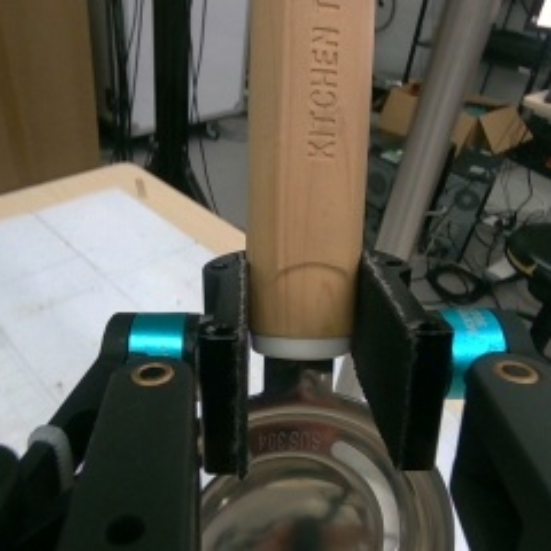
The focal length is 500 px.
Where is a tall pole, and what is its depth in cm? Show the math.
Location: (430, 127)
Endpoints: (413, 120), (450, 131)
Apparent span = sqrt((450 - 413)^2 + (131 - 120)^2) = 39 px
Physical span ≈ 1.5 cm
Depth = focal length * physical span / apparent span = 500 * 1.5 / 39 = 19.2 cm
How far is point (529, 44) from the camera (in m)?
2.716
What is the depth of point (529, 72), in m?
2.854
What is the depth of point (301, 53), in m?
0.090
